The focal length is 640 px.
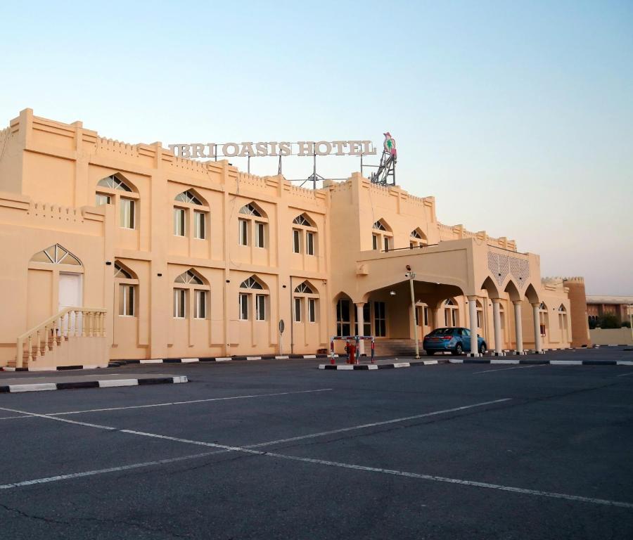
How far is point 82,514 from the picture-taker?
12.7ft

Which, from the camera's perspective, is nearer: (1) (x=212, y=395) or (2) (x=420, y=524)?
(2) (x=420, y=524)

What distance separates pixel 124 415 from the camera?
26.9 ft

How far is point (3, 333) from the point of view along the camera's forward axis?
65.3 ft

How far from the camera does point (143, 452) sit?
5754mm

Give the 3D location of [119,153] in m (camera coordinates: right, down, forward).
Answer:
(-8.04, -4.74, 25.98)

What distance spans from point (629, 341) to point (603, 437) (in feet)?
211

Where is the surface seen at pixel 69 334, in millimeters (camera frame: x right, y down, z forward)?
(-7944, 2074, 20547)

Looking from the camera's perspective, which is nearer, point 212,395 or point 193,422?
point 193,422

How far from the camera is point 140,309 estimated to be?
25.8 metres

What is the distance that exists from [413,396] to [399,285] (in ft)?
79.4

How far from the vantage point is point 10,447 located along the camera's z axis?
593 cm

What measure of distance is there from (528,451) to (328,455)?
188 cm

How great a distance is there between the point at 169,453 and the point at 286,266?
26896mm

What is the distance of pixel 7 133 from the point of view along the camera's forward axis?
24.2 m

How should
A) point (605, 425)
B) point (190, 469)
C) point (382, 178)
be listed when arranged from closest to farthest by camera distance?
point (190, 469) → point (605, 425) → point (382, 178)

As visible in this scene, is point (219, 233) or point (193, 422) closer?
point (193, 422)

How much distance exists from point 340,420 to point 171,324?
793 inches

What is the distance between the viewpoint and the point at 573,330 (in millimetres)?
52188

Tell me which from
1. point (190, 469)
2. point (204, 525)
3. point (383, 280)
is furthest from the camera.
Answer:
point (383, 280)

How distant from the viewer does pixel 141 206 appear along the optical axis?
26.4m

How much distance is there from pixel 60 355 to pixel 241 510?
17.6 m

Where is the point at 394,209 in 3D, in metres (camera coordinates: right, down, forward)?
(4.52, -3.54, 37.09)
